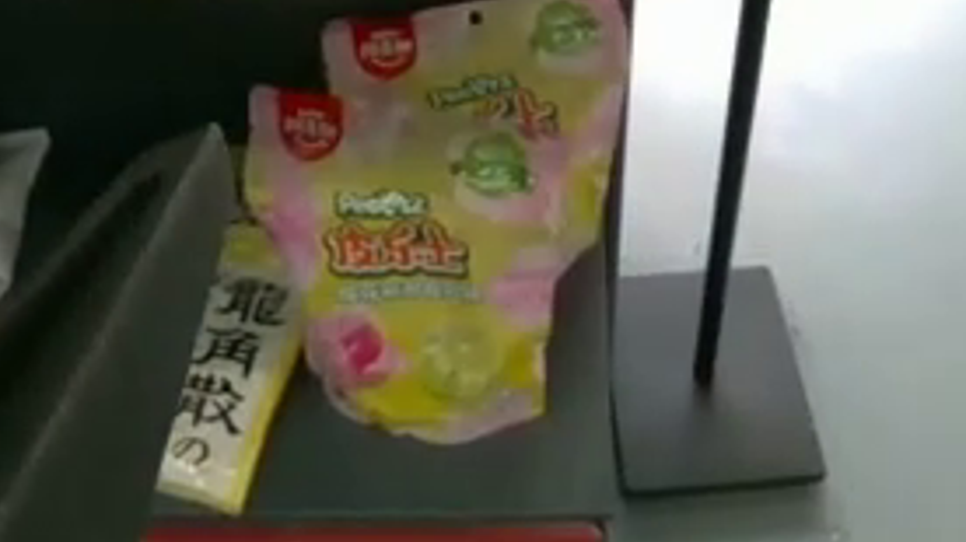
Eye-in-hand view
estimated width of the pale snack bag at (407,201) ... 6 inches
